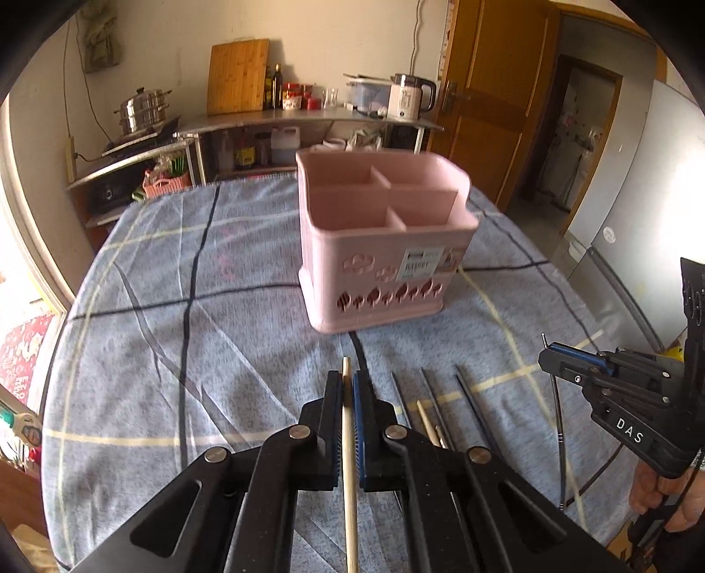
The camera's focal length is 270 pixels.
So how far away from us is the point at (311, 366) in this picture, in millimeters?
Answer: 227 millimeters
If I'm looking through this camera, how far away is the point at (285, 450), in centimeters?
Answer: 6.9 centimeters
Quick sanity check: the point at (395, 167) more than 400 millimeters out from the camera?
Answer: no
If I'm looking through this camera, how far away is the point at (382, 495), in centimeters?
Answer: 16.3 centimeters
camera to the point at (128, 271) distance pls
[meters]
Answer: 0.279 meters
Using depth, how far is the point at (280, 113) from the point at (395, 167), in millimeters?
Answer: 1156 millimeters
